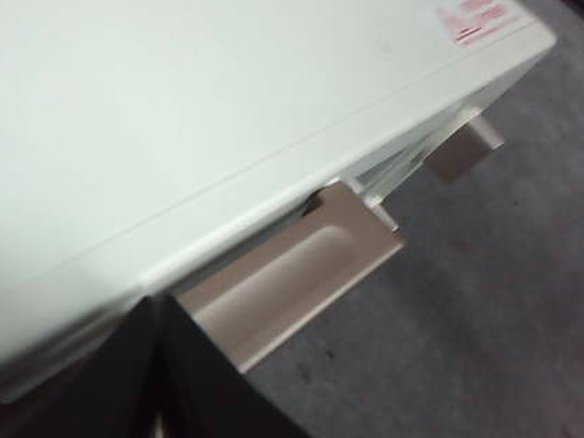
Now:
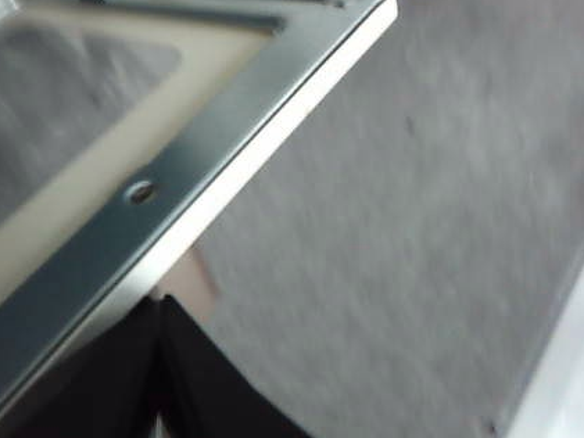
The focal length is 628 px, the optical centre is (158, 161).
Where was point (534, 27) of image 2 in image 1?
out of view
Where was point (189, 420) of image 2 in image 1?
on the gripper
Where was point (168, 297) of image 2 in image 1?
on the gripper
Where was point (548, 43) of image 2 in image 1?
out of view
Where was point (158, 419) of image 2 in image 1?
on the gripper
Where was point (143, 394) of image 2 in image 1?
on the gripper
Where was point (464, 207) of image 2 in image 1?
out of view
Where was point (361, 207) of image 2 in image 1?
out of view
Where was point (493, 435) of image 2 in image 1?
out of view
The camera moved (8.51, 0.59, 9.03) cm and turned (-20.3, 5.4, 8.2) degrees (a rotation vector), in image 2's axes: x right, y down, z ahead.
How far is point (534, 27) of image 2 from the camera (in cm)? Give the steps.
Same point in image 1: out of view, so can't triangulate
Estimated depth: about 43.1 cm
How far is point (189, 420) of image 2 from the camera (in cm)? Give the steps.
Same point in image 1: it moves with the camera, so can't triangulate
Estimated depth: about 8.0 cm
